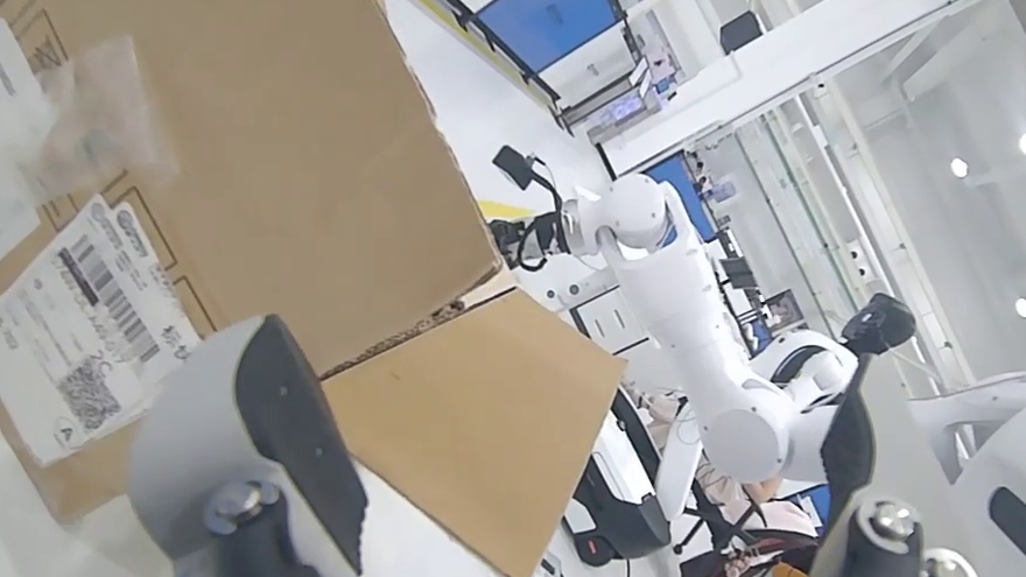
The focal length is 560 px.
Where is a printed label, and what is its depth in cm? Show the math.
Position in the image: (86, 337)
Endpoints: (42, 256), (130, 420)
Apparent size = sqrt((130 - 42)**2 + (420 - 256)**2) = 186 px
Physical size ~ 7.7 cm
Depth = focal length * physical size / apparent size = 560 * 7.7 / 186 = 23.2 cm
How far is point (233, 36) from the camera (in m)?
0.18
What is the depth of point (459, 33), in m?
3.87
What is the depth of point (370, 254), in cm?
18.4
